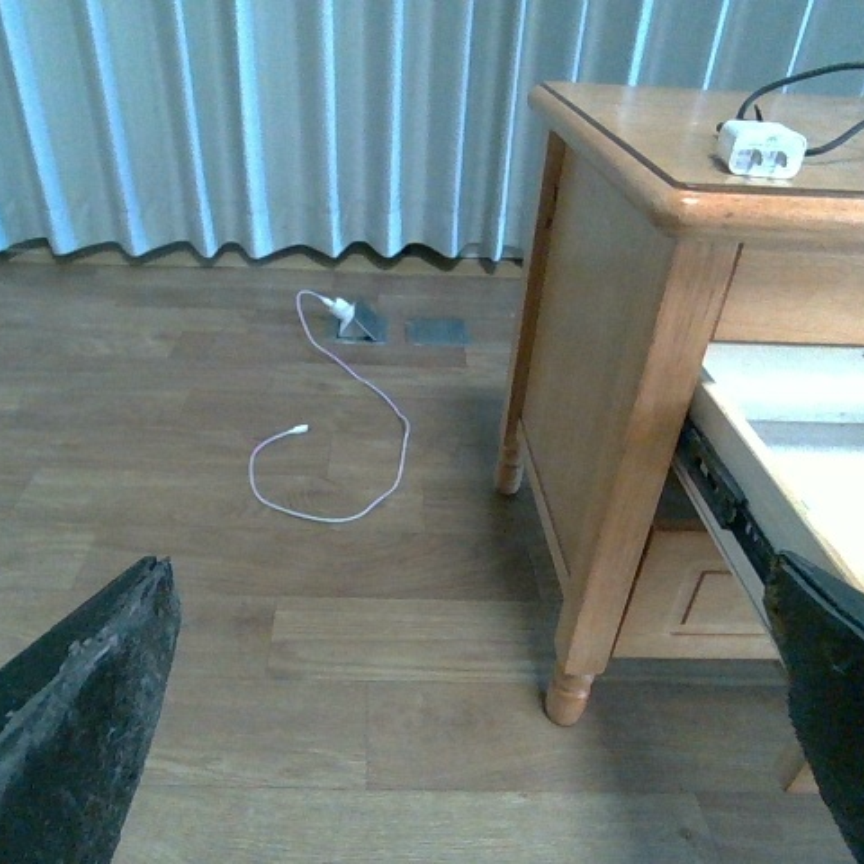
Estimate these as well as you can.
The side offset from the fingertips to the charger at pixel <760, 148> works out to 0.197 m to the right.
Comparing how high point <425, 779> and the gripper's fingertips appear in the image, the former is lower.
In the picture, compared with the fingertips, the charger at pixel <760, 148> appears higher.
